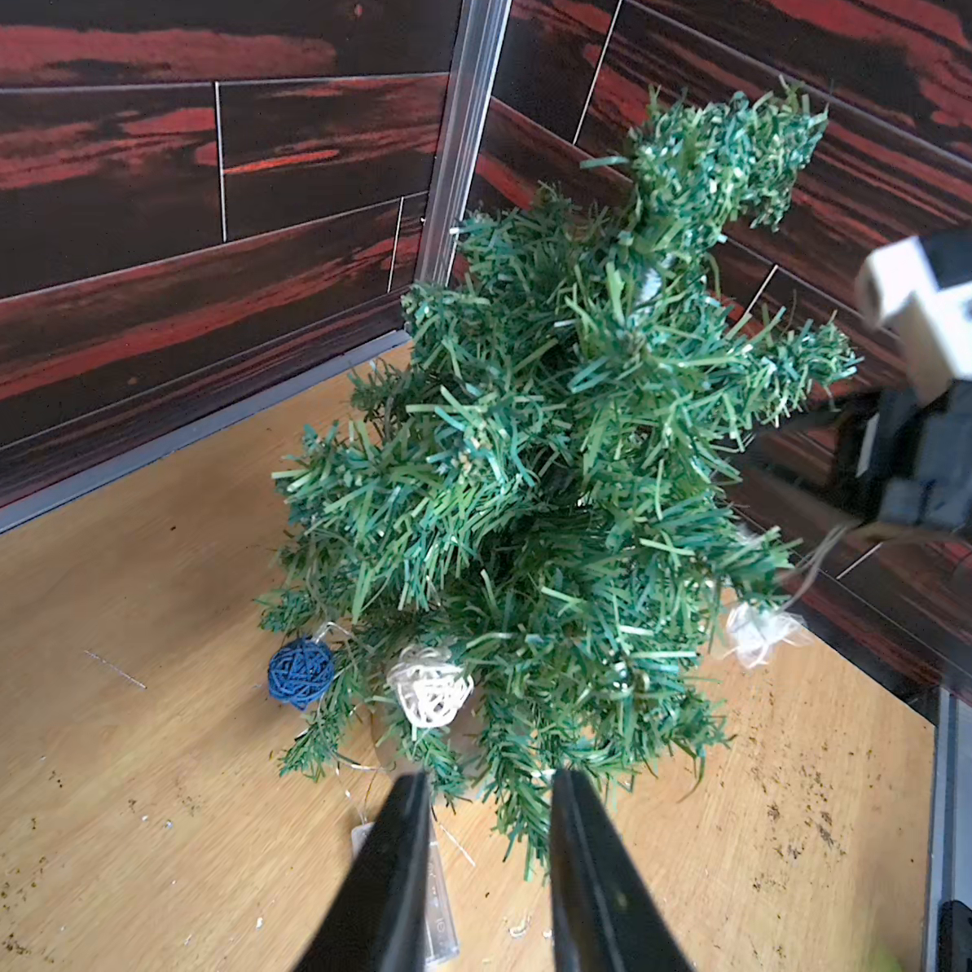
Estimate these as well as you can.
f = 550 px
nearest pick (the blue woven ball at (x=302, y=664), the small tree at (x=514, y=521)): The small tree.
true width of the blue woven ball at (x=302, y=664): 3 centimetres.
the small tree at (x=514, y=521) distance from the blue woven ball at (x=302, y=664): 13 centimetres.
